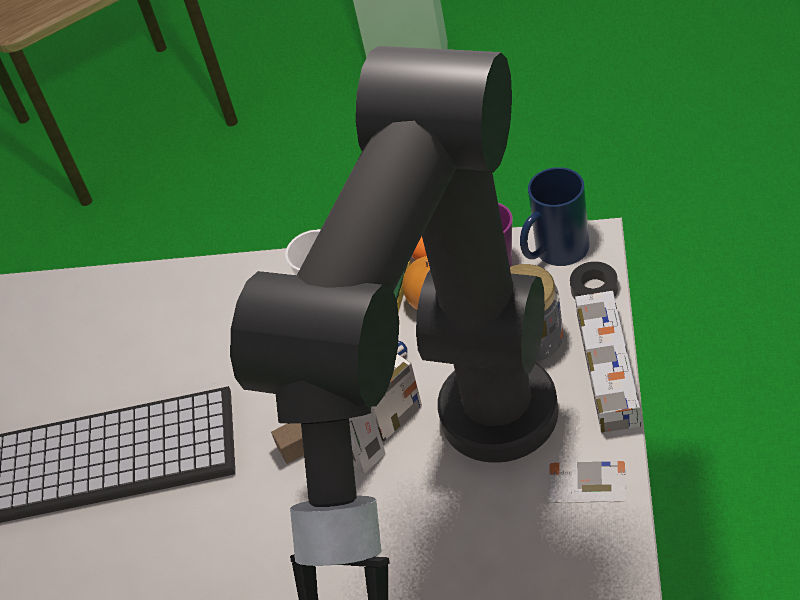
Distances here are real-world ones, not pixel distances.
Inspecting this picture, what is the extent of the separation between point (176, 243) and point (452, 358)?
1.516 metres

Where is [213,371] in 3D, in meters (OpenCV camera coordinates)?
(-0.241, 0.092, 1.738)

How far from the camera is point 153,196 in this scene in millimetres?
2985

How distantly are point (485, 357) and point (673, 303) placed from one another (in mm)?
1174

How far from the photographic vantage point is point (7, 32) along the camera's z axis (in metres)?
2.684

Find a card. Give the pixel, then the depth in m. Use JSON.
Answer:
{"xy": [587, 482], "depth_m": 1.533}

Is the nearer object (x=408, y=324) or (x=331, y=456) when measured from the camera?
(x=331, y=456)

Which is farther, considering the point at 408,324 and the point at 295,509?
the point at 408,324

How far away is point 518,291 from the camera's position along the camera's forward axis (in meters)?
1.431

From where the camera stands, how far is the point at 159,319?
1815 mm

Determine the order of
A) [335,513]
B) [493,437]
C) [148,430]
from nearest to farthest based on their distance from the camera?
1. [335,513]
2. [493,437]
3. [148,430]

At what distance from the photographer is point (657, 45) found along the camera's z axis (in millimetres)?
3040

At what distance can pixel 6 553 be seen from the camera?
1.602m

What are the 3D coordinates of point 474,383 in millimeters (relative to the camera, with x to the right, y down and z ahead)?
(84, 94, 1511)

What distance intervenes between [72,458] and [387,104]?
0.710 metres

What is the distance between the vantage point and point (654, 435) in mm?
2350

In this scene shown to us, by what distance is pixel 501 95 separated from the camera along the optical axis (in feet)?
4.032

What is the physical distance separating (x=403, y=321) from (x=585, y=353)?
0.808ft
